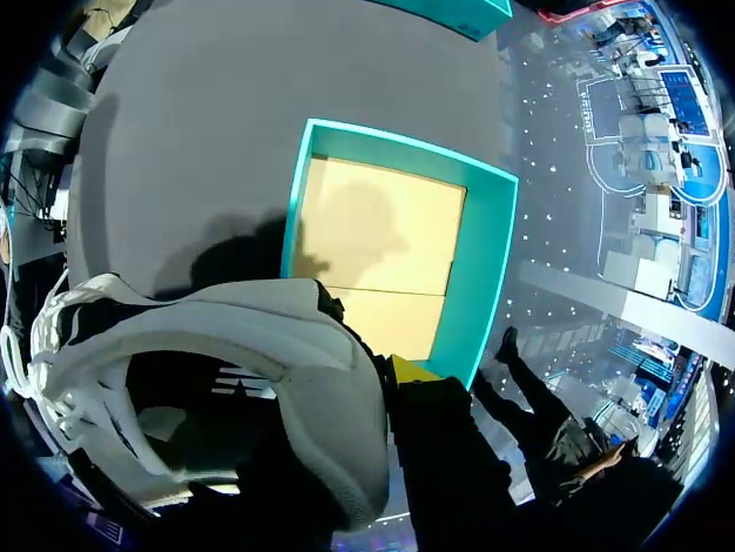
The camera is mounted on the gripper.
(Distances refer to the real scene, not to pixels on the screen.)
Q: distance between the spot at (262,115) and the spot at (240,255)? The distance is about 9.3 inches.
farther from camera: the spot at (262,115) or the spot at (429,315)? The spot at (429,315) is farther.
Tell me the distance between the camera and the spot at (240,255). It's roughly 14.5 inches from the lens.
